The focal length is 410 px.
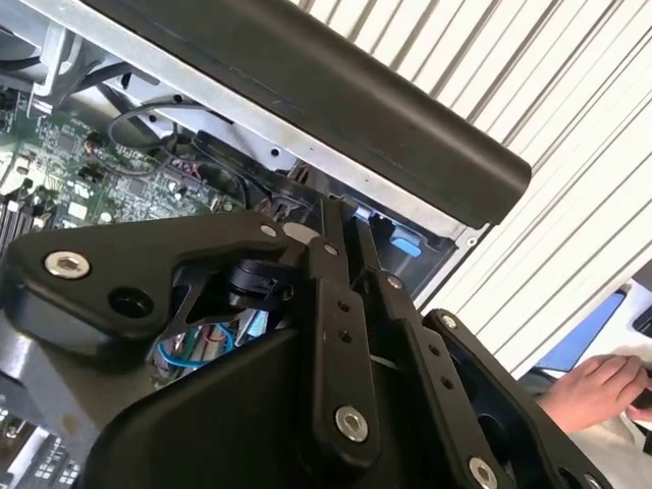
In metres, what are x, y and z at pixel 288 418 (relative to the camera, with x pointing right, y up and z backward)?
(-0.006, -0.030, -0.070)

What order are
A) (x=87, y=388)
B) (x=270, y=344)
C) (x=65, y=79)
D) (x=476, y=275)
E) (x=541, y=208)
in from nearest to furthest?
(x=87, y=388) < (x=270, y=344) < (x=65, y=79) < (x=541, y=208) < (x=476, y=275)

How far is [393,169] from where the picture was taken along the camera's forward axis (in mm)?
175

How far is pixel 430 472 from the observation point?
0.070m

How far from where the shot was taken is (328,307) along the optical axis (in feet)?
0.297

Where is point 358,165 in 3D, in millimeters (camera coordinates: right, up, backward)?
(14, 33, -174)

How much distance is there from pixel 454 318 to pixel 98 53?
0.209 m

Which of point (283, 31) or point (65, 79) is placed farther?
point (65, 79)

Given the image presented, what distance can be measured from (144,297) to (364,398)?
0.043m

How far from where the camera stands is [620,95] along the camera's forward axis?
0.320 m

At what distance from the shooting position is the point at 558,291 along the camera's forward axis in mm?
423

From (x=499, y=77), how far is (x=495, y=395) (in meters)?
0.286

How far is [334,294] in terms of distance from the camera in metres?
0.096

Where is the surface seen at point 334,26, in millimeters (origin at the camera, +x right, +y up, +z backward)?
(7, 155, -289)

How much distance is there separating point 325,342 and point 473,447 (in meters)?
0.032

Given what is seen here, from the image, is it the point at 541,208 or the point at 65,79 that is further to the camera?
the point at 541,208

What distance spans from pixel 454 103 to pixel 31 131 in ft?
1.091

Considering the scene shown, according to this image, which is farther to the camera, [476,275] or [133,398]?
[476,275]

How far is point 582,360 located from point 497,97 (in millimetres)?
499

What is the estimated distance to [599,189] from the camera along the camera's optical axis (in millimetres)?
364

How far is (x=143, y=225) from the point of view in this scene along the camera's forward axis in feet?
0.288

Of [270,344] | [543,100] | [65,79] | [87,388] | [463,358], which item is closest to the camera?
[87,388]

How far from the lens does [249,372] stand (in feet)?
0.243
